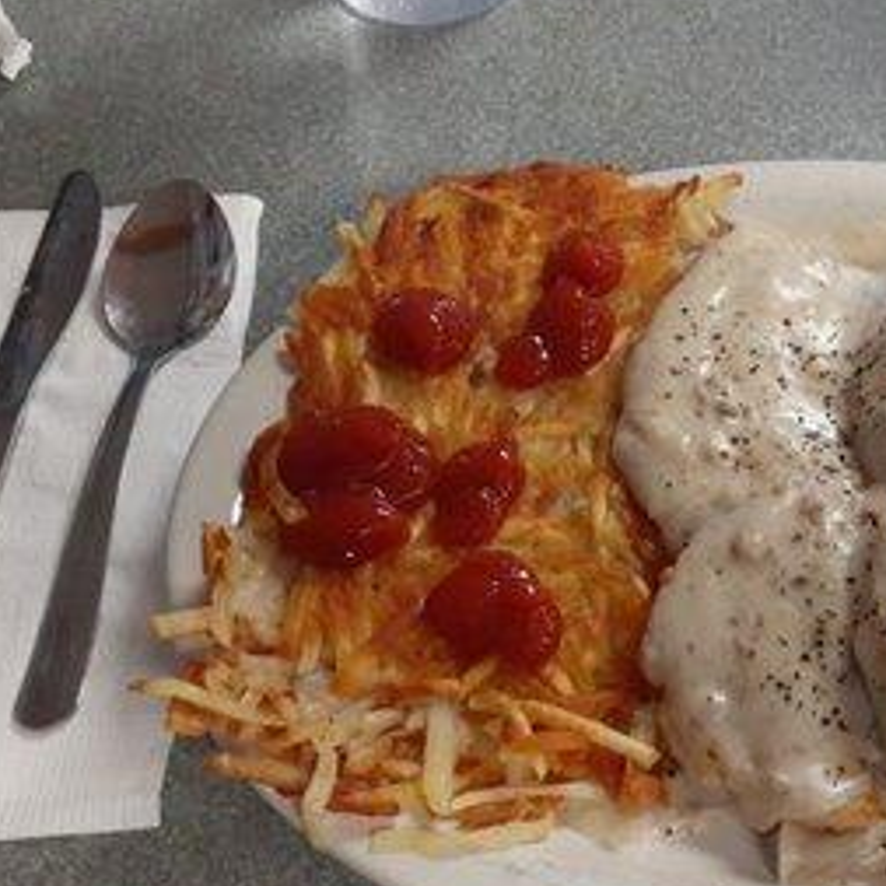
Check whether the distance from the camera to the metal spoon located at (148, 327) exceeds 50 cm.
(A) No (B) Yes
B
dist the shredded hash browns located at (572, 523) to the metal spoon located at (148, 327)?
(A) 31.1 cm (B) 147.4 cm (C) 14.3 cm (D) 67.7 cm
C
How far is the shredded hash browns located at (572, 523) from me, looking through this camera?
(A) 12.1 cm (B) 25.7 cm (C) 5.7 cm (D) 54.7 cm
D
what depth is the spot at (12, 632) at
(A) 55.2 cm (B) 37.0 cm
A
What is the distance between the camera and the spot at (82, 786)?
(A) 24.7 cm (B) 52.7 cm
B
